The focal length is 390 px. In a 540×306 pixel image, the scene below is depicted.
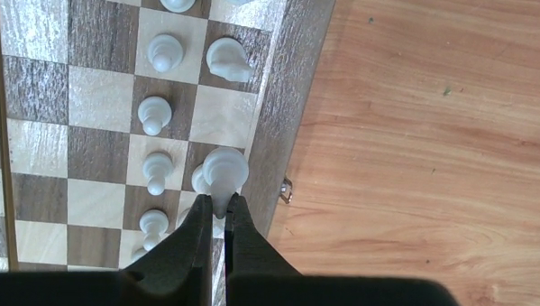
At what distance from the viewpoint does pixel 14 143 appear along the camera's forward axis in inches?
7.12

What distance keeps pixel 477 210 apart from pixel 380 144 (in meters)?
0.097

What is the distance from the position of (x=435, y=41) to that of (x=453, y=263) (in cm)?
17.6

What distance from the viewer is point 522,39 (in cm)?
22.7

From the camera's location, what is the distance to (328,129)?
23.6 cm

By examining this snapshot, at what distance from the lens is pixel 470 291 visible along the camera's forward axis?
32.5cm

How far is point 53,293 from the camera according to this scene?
31mm

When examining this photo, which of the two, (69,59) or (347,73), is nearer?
(69,59)

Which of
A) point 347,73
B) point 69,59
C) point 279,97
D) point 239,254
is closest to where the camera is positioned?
point 239,254

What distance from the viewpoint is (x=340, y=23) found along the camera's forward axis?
20.7cm

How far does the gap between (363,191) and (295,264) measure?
7.3 cm

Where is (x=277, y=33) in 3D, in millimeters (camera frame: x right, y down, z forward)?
(3, -55, 179)

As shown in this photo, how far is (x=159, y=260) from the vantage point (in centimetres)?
8.1

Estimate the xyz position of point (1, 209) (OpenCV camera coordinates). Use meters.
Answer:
(-0.146, 0.031, 0.198)

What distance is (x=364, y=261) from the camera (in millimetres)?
292

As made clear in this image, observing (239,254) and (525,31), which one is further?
(525,31)

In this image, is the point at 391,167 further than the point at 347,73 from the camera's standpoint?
Yes

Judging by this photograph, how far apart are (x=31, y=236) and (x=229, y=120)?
0.431 feet

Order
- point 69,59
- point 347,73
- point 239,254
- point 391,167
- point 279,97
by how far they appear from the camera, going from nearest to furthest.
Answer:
point 239,254 < point 69,59 < point 279,97 < point 347,73 < point 391,167

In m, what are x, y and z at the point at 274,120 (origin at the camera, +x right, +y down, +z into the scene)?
(0.002, -0.017, 0.200)

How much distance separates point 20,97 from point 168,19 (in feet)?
0.260

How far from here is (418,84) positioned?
23.1cm

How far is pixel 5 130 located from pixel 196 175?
9.6 cm
